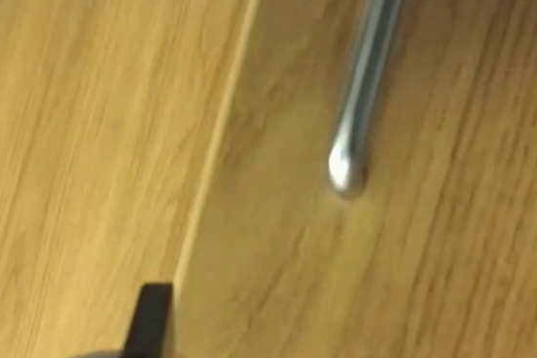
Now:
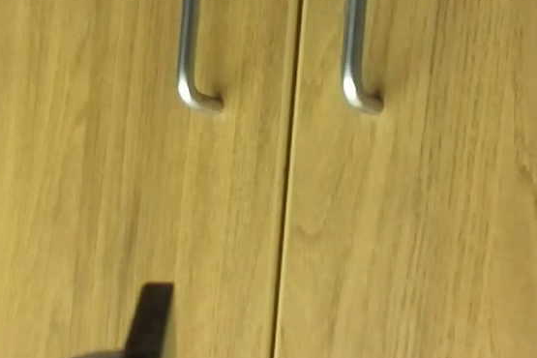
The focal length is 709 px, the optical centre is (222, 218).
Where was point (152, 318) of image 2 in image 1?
on the gripper
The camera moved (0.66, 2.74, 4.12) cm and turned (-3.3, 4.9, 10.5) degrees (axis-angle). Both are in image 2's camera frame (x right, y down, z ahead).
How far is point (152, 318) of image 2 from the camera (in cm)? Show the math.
In image 1: it moves with the camera, so can't triangulate
Depth by eye ≈ 13.6 cm
